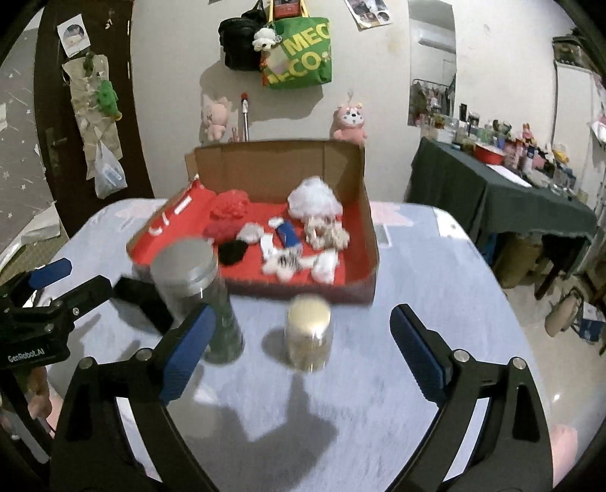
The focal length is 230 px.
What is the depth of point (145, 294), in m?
0.21
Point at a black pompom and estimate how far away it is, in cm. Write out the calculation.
Location: (233, 251)
Endpoints: (229, 240), (236, 263)
Span in the image = sqrt((236 - 229)**2 + (263 - 240)**2) = 24 px
Physical span ~ 3.5 cm
Depth = focal length * physical span / span in the image = 230 * 3.5 / 24 = 33.5 cm
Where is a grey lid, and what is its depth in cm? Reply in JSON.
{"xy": [181, 260], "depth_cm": 16.6}
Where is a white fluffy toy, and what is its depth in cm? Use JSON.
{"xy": [314, 199], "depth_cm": 39.7}
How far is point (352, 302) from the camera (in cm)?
27.7
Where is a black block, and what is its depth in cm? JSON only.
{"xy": [146, 307], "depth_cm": 21.0}
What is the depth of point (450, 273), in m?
0.31
